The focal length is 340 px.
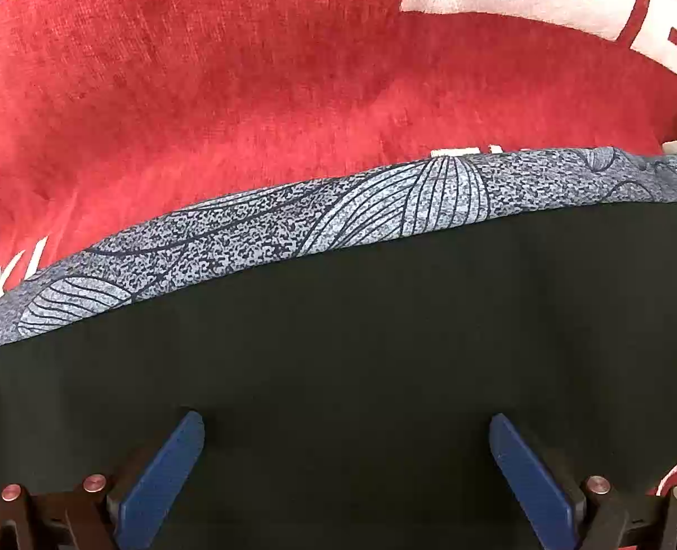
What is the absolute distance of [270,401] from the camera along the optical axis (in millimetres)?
124

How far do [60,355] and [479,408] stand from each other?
0.669ft

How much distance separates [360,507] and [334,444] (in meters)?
0.027

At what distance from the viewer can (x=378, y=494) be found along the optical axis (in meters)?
0.107

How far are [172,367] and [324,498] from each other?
82 millimetres

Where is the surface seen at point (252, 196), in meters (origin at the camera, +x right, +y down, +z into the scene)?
(-0.041, -0.038, 0.158)

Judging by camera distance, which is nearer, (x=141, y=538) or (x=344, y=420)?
(x=141, y=538)

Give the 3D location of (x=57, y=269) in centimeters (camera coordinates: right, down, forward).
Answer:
(-16.0, -0.8, 14.8)

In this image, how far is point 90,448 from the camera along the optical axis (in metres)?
0.116

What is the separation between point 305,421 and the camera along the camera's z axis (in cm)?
12.0

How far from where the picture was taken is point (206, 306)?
5.54 inches

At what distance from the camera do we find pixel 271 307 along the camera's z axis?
0.457ft

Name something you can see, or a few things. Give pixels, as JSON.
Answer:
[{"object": "red blanket", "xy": [230, 70]}, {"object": "folded pants", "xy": [342, 332]}, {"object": "grey-blue patterned strip", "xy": [342, 215]}]

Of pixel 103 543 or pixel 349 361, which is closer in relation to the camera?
pixel 103 543

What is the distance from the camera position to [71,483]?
0.352 ft

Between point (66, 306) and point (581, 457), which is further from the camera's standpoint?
point (66, 306)

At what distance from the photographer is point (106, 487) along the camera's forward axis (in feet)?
0.201

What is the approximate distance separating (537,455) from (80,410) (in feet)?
0.624
